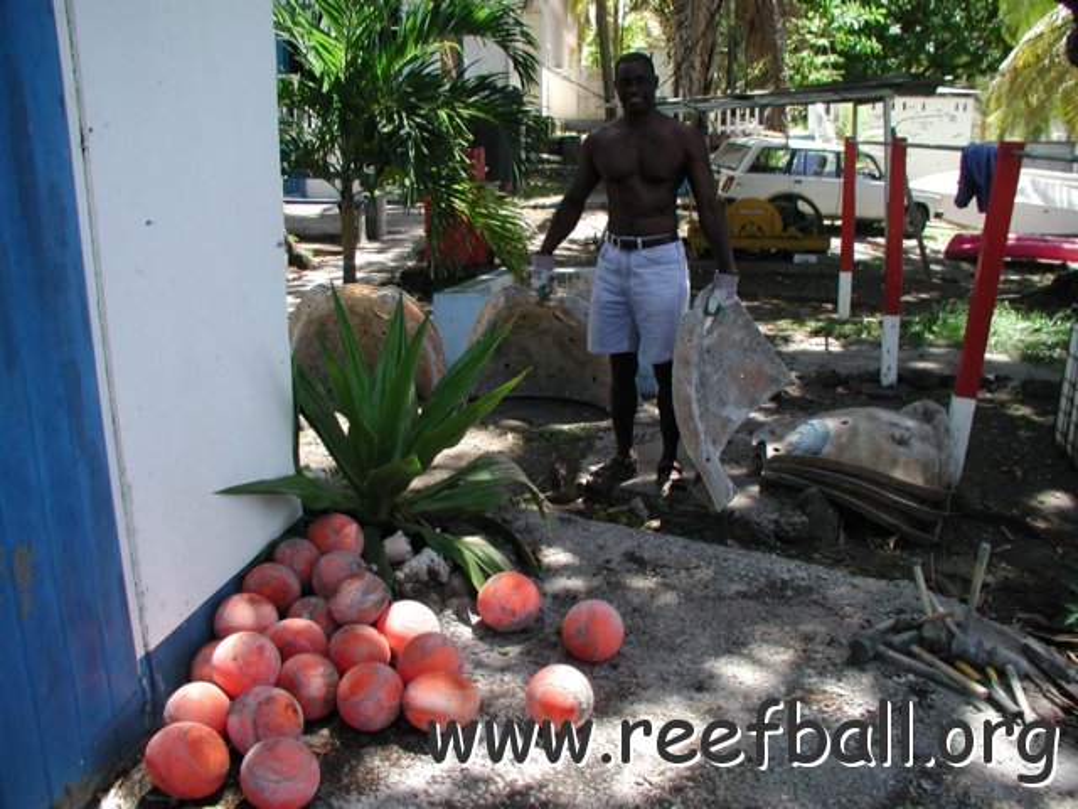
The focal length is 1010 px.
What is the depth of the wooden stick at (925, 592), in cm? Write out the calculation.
Opposite edges: (915, 562), (932, 615)
Physical size ≈ 19.0 cm
Size in the image = √((932 - 915)² + (615 - 562)²) = 56 px
Depth = focal length × physical size / size in the image = 1010 × 19.0 / 56 = 342.7 cm
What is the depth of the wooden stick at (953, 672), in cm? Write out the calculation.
Opposite edges: (909, 648), (987, 696)
Physical size ≈ 28.3 cm
Size in the image = √((987 - 909)² + (696 - 648)²) = 92 px
Depth = focal length × physical size / size in the image = 1010 × 28.3 / 92 = 310.7 cm
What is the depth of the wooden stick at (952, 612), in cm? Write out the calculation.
Opposite edges: (928, 593), (962, 633)
Physical size ≈ 17.1 cm
Size in the image = √((962 - 928)² + (633 - 593)²) = 52 px
Depth = focal length × physical size / size in the image = 1010 × 17.1 / 52 = 332.1 cm
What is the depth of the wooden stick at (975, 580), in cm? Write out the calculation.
Opposite edges: (987, 541), (965, 631)
Physical size ≈ 29.7 cm
Size in the image = √((987 - 965)² + (631 - 541)²) = 93 px
Depth = focal length × physical size / size in the image = 1010 × 29.7 / 93 = 322.5 cm
